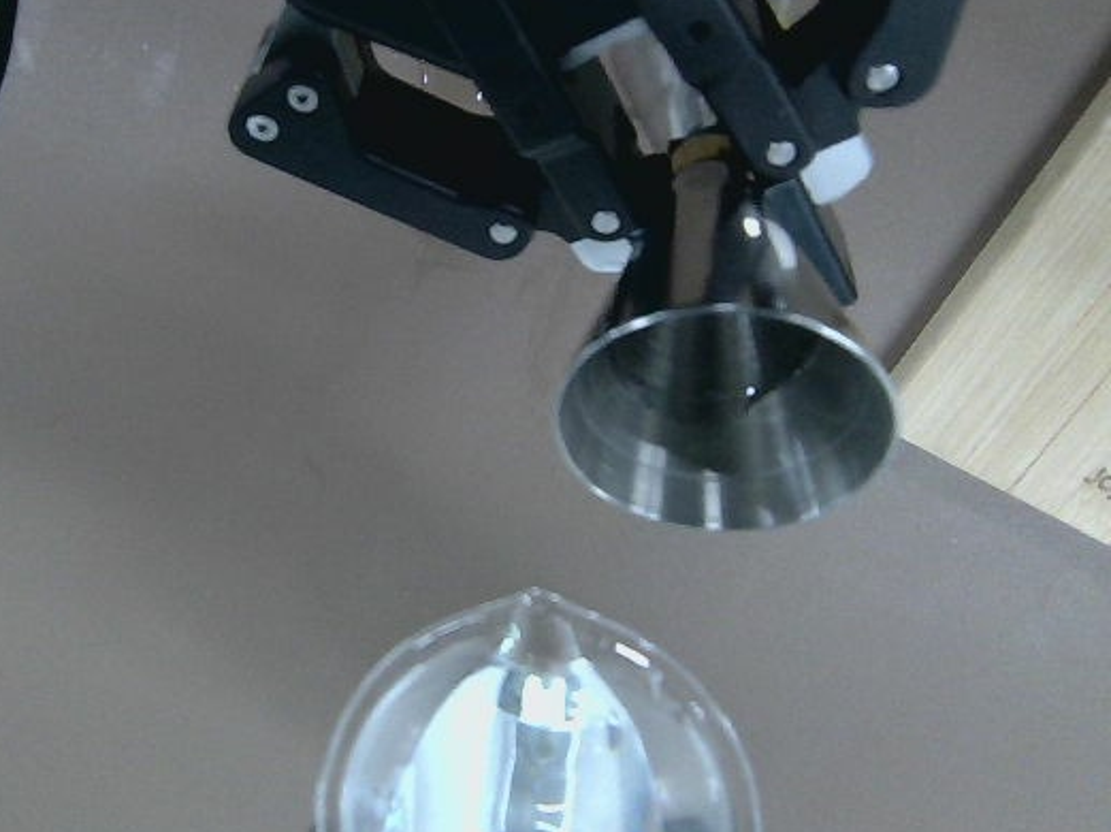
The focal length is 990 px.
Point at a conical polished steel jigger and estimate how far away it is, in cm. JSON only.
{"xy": [730, 406], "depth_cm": 18.0}
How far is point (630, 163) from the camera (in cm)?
20.1
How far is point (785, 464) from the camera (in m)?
0.172
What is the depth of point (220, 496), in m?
0.493
